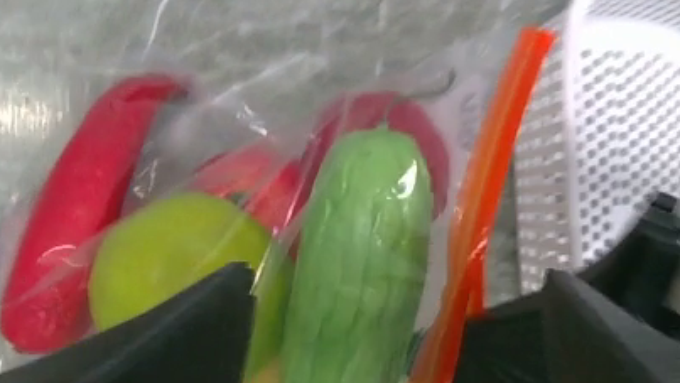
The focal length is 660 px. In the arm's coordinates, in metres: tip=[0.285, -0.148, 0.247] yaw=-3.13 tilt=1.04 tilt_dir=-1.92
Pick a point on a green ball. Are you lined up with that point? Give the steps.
Green ball: at (174, 242)
Spot straight below the gripper: (189, 256)
Gap right in the image ≈ -0.026 m
Gap up in the image ≈ 0.007 m
Image right, in the arm's axes = (cos(yaw), sin(yaw)) = (cos(-3.13), sin(-3.13)) = (-1.000, -0.012)
Image up, in the arm's axes = (-sin(yaw), cos(yaw)) = (0.012, -1.000)
Move = gap right * image right + gap up * image up = -0.026 * (-1.000, -0.012) + 0.007 * (0.012, -1.000) = (0.026, -0.007) m
Target = tip + move = (0.285, -0.148) + (0.026, -0.007) = (0.311, -0.155) m
Length of the move = sqrt(0.026^2 + (-0.007)^2) = 0.027 m
Lined up (within 0.02 m)? 0.027 >= 0.02, so no
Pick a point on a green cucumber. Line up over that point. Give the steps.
Green cucumber: at (365, 240)
Spot straight below the gripper: (189, 256)
Gap right in the image ≈ 0.030 m
Gap up in the image ≈ 0.009 m
Image right, in the arm's axes = (cos(yaw), sin(yaw)) = (cos(-3.13), sin(-3.13)) = (-1.000, -0.012)
Image up, in the arm's axes = (-sin(yaw), cos(yaw)) = (0.012, -1.000)
Move = gap right * image right + gap up * image up = 0.030 * (-1.000, -0.012) + 0.009 * (0.012, -1.000) = (-0.030, -0.009) m
Target = tip + move = (0.285, -0.148) + (-0.030, -0.009) = (0.255, -0.157) m
Length of the move = sqrt((-0.030)^2 + (-0.009)^2) = 0.031 m
Lined up before the move (within 0.02 m)? 0.031 >= 0.02, so no
